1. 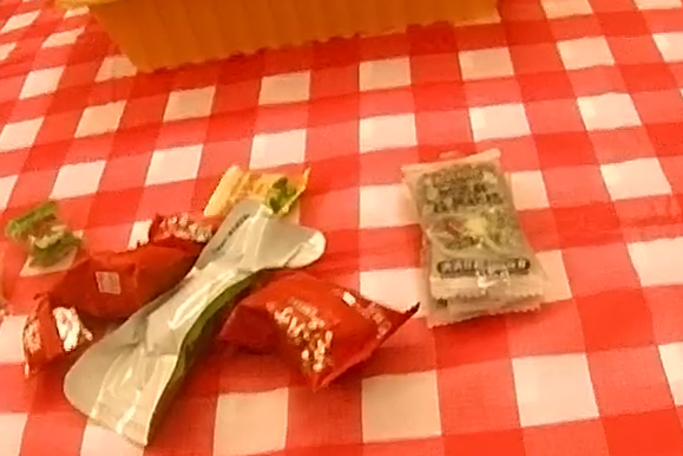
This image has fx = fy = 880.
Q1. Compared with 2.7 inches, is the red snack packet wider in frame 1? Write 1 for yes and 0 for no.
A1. 0

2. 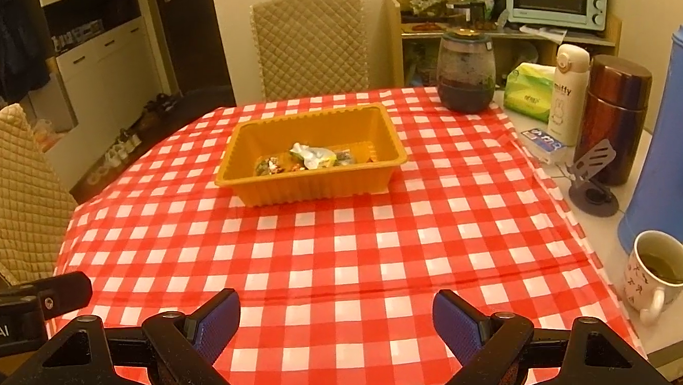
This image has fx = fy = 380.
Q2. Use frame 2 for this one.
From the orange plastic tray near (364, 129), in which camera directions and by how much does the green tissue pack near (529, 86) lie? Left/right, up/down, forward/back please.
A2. Right by 14.3 inches, up by 4.6 inches, forward by 1.1 inches.

